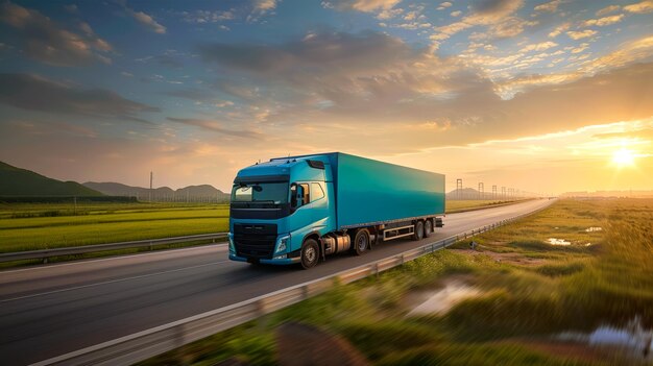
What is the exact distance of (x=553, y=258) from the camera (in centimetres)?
1457

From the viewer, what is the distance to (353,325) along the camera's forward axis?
5.72 meters

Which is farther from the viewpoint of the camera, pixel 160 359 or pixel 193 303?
pixel 193 303

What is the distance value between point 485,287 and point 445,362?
430 cm

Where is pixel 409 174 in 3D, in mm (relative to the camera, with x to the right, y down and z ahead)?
(4276, -430, 19141)

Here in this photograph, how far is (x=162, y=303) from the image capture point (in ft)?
26.5

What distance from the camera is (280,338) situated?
4535 millimetres

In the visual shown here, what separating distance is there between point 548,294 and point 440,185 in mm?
17356

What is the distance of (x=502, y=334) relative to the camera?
5508 mm

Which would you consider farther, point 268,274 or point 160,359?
point 268,274

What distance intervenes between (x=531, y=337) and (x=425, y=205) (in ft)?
52.4

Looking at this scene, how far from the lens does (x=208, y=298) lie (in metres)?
8.43

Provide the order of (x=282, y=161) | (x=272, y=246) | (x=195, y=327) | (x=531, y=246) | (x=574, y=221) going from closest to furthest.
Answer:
(x=195, y=327), (x=272, y=246), (x=282, y=161), (x=531, y=246), (x=574, y=221)

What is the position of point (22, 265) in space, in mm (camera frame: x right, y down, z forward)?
(-11380, 3084, 13891)

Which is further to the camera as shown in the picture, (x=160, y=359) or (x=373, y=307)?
(x=373, y=307)

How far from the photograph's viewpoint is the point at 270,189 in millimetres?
11406

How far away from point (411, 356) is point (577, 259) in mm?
11199

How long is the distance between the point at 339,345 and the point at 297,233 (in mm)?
6993

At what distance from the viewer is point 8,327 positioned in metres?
6.74

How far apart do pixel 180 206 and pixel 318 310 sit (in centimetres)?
7000

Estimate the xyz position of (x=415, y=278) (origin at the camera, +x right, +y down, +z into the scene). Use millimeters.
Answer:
(2236, 2406, 9305)

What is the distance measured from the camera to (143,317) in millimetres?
7168

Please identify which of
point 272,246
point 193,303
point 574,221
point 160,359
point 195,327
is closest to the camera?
point 195,327
